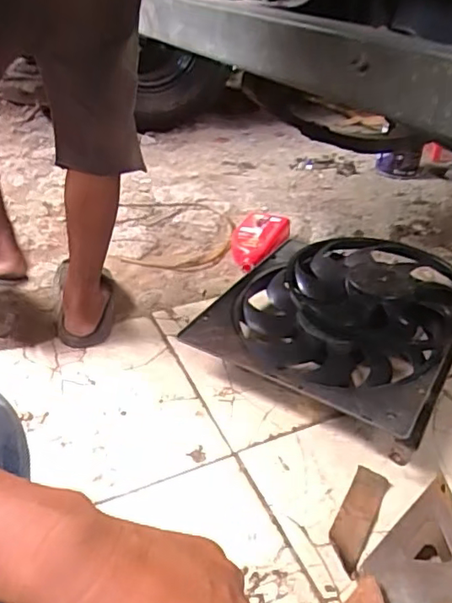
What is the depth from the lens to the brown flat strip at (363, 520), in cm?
80.0
